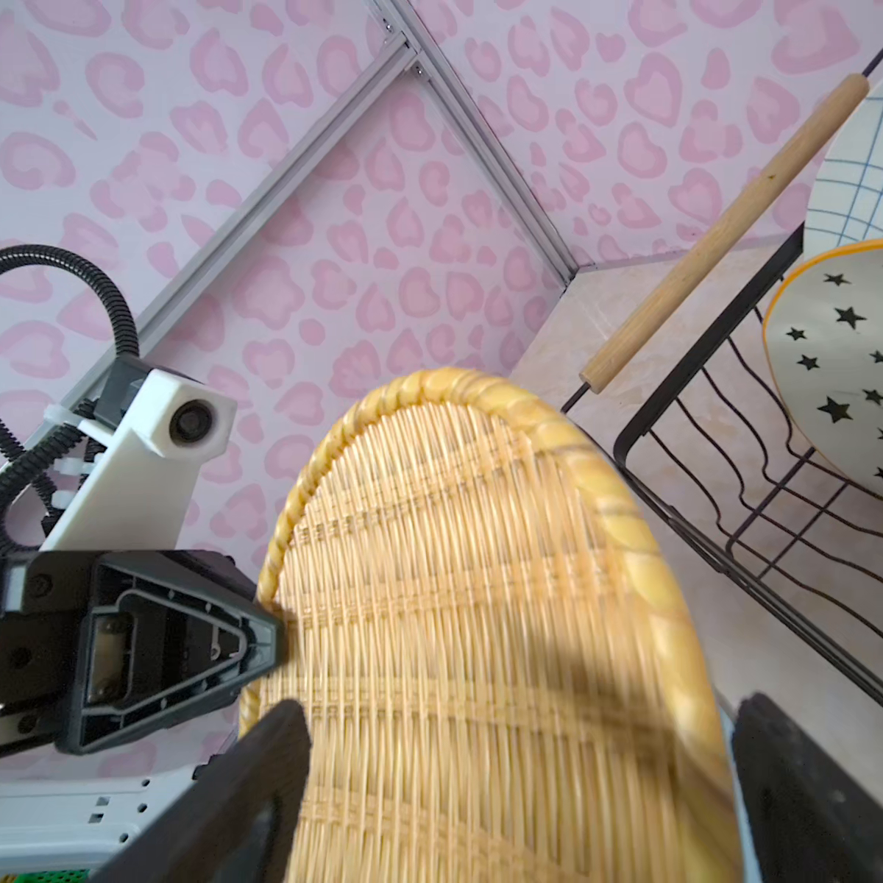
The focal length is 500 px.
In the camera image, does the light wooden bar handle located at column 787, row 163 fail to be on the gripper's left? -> yes
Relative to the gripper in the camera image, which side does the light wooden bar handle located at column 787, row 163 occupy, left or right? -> right
